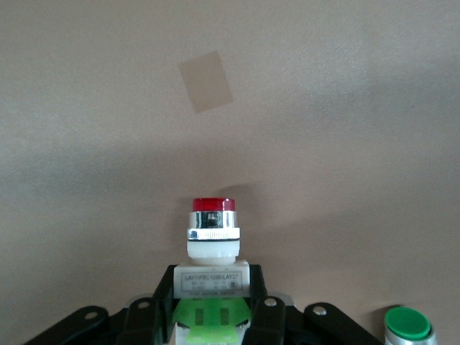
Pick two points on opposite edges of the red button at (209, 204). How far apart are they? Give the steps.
Real size ~ 2.3 cm
Endpoints: (193, 204), (234, 204)
Size in the image = 234 - 193 = 41 px
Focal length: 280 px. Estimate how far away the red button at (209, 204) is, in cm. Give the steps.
Depth = focal length * real size / size in the image = 280 * 2.3 / 41 = 15.7 cm
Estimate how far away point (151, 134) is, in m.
0.161
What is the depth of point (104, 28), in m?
0.150
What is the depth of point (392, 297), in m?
0.185
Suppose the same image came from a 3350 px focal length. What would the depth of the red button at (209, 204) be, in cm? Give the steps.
Depth = focal length * real size / size in the image = 3350 * 2.3 / 41 = 187.9 cm
